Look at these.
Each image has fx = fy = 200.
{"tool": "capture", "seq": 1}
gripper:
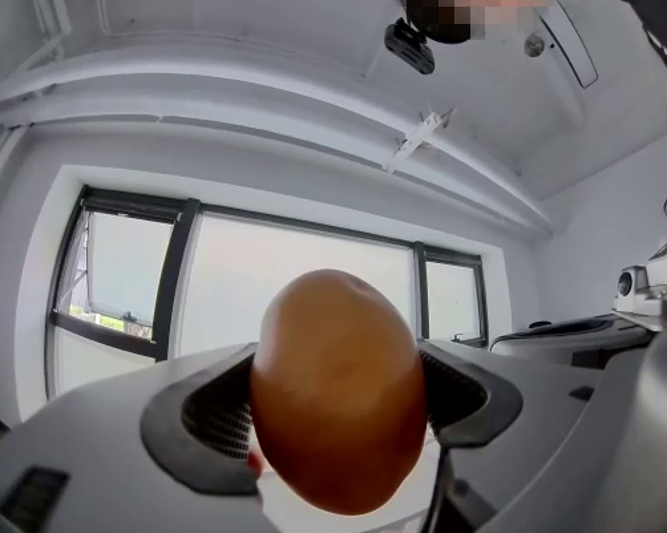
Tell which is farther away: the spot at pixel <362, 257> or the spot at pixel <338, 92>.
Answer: The spot at pixel <362, 257>
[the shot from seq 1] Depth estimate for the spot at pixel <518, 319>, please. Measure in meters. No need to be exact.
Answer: Roughly 1.5 metres
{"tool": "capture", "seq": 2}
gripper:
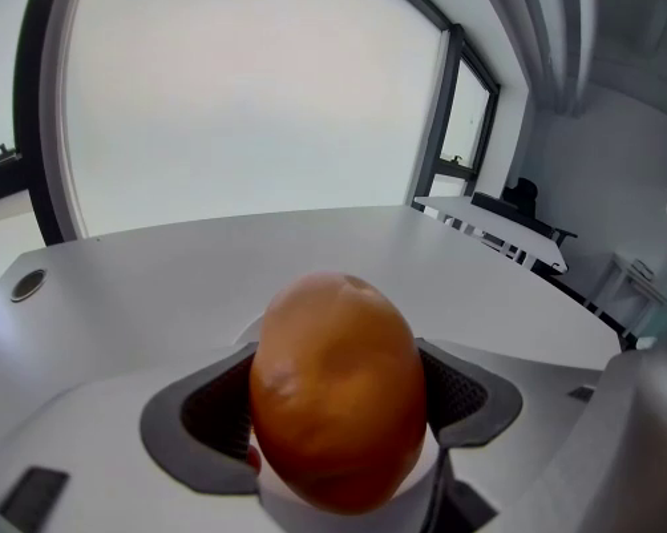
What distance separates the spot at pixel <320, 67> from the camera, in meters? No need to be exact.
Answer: Roughly 0.5 metres
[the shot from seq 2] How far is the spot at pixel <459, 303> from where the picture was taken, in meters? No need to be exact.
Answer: Roughly 0.2 metres
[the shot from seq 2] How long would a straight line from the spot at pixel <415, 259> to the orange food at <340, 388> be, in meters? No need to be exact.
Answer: Roughly 0.3 metres
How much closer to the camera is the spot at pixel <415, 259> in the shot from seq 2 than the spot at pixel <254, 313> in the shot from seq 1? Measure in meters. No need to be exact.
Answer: 0.8 metres
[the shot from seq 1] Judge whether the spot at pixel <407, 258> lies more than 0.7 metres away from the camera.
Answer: Yes
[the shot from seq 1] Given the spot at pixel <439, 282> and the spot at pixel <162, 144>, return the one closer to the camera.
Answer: The spot at pixel <162, 144>
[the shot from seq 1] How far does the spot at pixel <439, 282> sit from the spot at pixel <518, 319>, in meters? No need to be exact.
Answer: Roughly 0.9 metres
